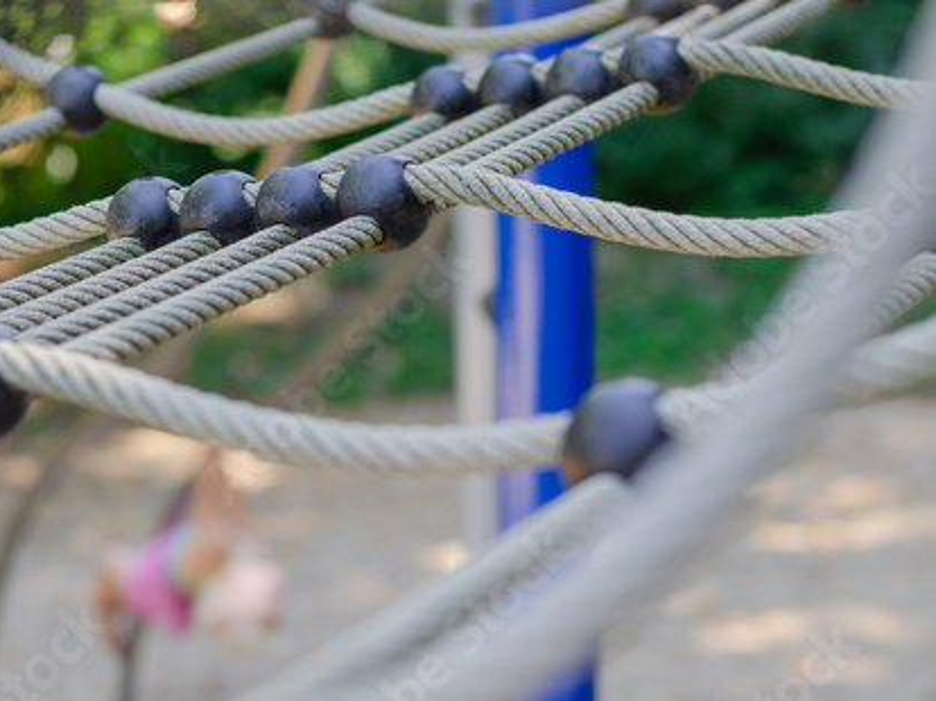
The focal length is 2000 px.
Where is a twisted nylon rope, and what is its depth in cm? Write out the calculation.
Location: (276, 423)
Endpoints: (1, 374), (552, 460)
Apparent size = sqrt((552 - 1)**2 + (460 - 374)**2) = 558 px
Real size ~ 31.5 cm
Distance = focal length * real size / apparent size = 2000 * 31.5 / 558 = 112.9 cm
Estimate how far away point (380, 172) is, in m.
1.429
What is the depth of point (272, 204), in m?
1.453
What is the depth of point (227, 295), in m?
1.276
